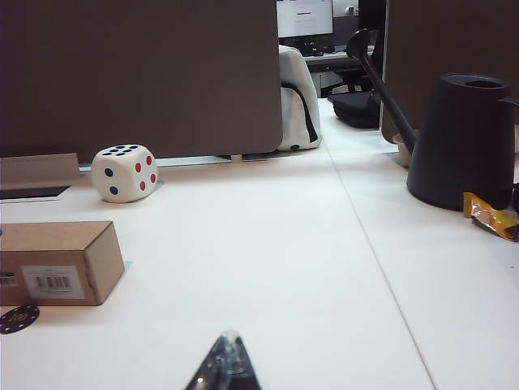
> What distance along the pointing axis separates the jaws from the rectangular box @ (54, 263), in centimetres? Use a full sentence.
The remaining forward travel before the fingers are even with the rectangular box @ (54, 263) is 21.2 cm.
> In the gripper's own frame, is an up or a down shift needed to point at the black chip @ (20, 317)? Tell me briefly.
It's down.
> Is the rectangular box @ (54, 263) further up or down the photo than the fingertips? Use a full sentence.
The rectangular box @ (54, 263) is further up in the photo.
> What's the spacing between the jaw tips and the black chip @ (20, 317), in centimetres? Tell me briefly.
The black chip @ (20, 317) sits 37.8 cm from the gripper's fingertips.
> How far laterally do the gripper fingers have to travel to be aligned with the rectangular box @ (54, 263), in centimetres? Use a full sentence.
To line the gripper up with the rectangular box @ (54, 263), it needs to move 20.4 cm left.
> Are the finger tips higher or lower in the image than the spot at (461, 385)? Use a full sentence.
In the image, the finger tips appear higher than the spot at (461, 385).
